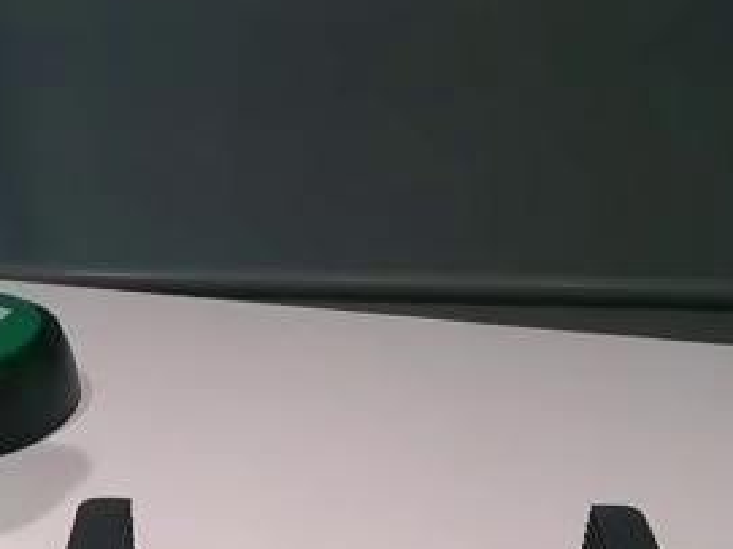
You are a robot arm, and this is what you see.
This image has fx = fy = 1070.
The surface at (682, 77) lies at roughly 95.4 centimeters from the camera.
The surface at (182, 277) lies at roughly 83.2 centimeters from the camera.
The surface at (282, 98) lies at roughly 98.0 centimeters from the camera.
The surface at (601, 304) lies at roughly 84.6 centimeters from the camera.
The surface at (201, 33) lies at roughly 95.8 centimeters from the camera.
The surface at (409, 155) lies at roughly 99.6 centimeters from the camera.
